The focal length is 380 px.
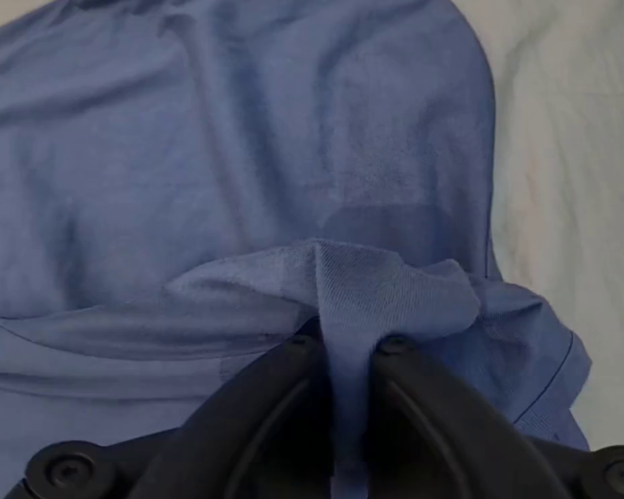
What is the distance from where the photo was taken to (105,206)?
0.567 ft

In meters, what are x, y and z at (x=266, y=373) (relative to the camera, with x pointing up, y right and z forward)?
(-0.029, -0.011, 0.088)

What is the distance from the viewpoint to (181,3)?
7.75 inches

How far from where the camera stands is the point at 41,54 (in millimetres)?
226

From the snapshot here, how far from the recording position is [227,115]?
171 millimetres

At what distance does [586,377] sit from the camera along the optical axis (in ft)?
0.393

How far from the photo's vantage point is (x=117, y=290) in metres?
0.159

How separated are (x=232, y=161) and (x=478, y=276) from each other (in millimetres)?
115

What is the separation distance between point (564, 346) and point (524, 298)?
2.6 cm

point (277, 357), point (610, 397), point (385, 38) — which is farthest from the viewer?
point (385, 38)

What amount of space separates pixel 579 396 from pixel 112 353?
187mm

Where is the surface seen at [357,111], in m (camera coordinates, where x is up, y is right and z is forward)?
(0.062, 0.020, 0.164)

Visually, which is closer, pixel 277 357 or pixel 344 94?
pixel 277 357

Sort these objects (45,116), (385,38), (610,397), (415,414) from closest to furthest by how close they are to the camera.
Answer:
(415,414), (610,397), (385,38), (45,116)

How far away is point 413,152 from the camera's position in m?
0.153

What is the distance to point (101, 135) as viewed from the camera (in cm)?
18.5

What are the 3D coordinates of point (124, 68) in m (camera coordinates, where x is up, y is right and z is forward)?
(0.102, -0.117, 0.197)

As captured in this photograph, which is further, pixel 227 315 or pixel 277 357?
pixel 227 315

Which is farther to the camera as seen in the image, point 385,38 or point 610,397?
point 385,38

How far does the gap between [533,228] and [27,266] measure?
0.811 feet

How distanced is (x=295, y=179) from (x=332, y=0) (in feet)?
0.383

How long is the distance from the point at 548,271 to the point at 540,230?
1.8 cm

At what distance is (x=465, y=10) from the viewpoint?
18.3cm
